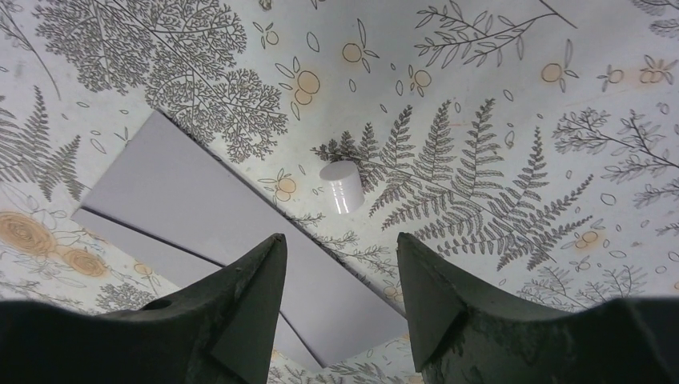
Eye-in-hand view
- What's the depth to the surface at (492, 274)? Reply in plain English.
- Maybe 223 mm.
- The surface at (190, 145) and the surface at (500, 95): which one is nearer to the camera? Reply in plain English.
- Should be the surface at (500, 95).
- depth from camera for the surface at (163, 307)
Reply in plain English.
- Roughly 70 mm.
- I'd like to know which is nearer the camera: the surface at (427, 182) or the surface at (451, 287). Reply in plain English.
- The surface at (451, 287) is closest.
